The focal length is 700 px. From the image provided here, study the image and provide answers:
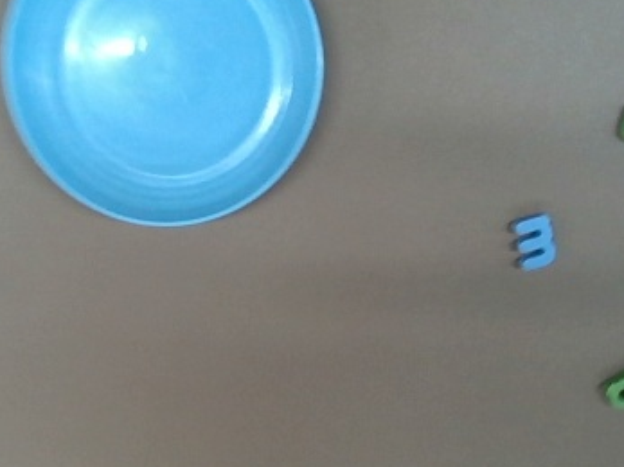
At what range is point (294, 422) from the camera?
52.4cm

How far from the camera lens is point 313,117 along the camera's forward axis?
17.65 inches

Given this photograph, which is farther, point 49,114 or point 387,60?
point 387,60

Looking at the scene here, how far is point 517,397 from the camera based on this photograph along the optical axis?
54.1 centimetres

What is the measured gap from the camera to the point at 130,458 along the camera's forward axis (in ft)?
1.69

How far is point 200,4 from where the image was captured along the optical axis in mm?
446

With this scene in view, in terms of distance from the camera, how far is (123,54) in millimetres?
447

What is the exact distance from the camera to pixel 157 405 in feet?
1.67

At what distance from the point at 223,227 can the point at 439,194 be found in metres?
0.15

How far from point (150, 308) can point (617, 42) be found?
0.36m

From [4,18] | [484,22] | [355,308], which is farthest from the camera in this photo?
[355,308]

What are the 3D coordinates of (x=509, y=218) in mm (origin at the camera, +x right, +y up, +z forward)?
(138, 10, 509)

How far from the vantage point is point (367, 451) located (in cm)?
53.6

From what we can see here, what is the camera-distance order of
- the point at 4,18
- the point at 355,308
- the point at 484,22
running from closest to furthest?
the point at 4,18 → the point at 484,22 → the point at 355,308

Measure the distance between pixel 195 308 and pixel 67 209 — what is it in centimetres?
11.4

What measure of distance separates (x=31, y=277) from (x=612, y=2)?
43.3cm

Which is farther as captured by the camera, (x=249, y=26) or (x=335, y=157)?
(x=335, y=157)

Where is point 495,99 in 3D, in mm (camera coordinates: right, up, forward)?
(122, 89, 489)

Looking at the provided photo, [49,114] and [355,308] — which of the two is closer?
[49,114]

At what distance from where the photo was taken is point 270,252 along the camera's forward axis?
493 mm

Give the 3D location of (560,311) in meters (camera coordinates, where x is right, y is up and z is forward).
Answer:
(0.180, -0.058, 0.529)

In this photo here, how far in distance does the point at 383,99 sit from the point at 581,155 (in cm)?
14.4
